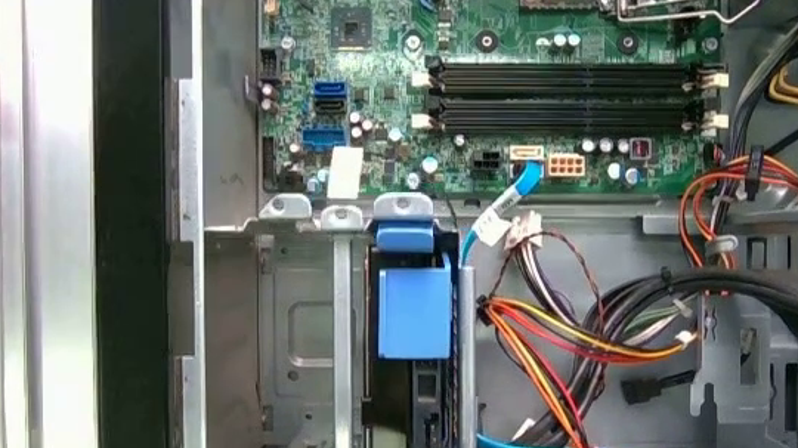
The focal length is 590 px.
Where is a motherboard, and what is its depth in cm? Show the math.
Location: (444, 36)
Endpoints: (260, 42), (720, 42)
Size in pixels = 720 - 260 = 460 px
Actual size ≈ 24.3 cm
Distance from the camera = focal length × actual size / size in pixels = 590 × 24.3 / 460 = 31.2 cm
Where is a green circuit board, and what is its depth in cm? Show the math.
Location: (345, 24)
Endpoints: (260, 42), (718, 42)
Size in pixels = 718 - 260 = 458 px
Actual size ≈ 24.2 cm
Distance from the camera = focal length × actual size / size in pixels = 590 × 24.2 / 458 = 31.2 cm
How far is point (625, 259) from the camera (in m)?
0.32
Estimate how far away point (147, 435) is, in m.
0.16
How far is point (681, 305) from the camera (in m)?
0.30
